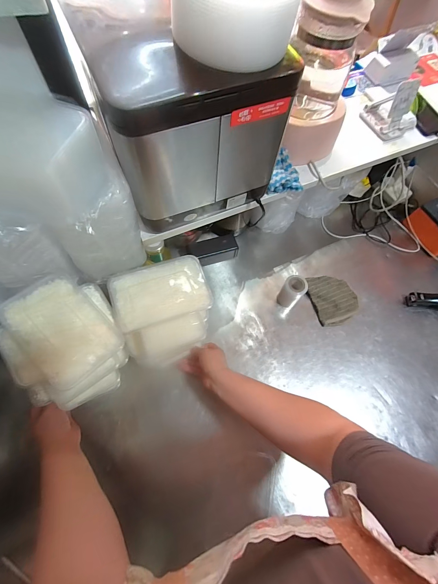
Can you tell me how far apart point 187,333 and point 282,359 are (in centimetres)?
26.8

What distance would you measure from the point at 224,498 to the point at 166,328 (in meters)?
0.350

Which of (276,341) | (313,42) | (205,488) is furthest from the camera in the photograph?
(276,341)

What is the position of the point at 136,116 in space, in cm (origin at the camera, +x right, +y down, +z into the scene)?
(-9.2, -19.6, 30.5)

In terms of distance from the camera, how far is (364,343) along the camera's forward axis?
67.2 cm

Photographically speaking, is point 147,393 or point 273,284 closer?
point 147,393

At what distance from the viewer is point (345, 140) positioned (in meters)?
0.678

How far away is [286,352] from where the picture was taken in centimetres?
65.8

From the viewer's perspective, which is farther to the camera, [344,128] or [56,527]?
[344,128]

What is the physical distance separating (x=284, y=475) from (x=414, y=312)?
51.6 cm

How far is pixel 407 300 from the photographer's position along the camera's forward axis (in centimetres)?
72.2

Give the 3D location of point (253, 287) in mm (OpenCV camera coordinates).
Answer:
(91, -12, 718)

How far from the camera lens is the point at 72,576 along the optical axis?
0.293m

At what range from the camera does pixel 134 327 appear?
0.467 meters

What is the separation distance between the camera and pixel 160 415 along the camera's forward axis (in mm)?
589

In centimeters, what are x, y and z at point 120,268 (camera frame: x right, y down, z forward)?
(-18.2, -4.3, 50.8)

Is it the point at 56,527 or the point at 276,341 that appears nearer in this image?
the point at 56,527

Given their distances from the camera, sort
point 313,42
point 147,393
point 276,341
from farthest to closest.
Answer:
point 276,341 → point 147,393 → point 313,42

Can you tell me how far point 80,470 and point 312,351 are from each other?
515 millimetres

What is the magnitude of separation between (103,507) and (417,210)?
3.145 feet

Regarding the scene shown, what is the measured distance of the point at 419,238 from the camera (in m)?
0.780

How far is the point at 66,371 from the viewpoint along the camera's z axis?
40.2 cm

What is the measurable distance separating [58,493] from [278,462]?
392 mm
